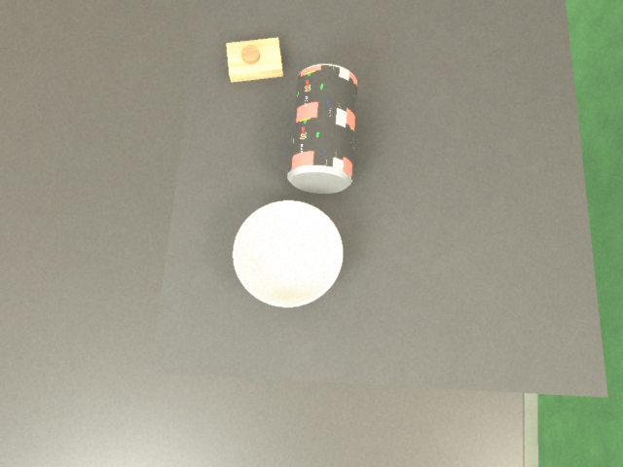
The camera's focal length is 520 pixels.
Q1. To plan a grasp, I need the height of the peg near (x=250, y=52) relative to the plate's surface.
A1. 0.007 meters

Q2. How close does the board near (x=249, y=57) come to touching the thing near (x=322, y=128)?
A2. 0.034 meters

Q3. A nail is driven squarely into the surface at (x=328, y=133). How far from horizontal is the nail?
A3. 80°

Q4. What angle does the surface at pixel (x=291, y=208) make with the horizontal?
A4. 76°

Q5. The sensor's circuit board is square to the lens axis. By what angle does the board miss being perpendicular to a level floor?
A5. 73°

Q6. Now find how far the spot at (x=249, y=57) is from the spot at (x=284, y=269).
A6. 0.245 meters

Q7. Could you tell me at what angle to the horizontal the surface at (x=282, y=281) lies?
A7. 0°

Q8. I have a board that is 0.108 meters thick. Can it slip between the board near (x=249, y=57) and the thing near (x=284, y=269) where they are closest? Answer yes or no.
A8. yes

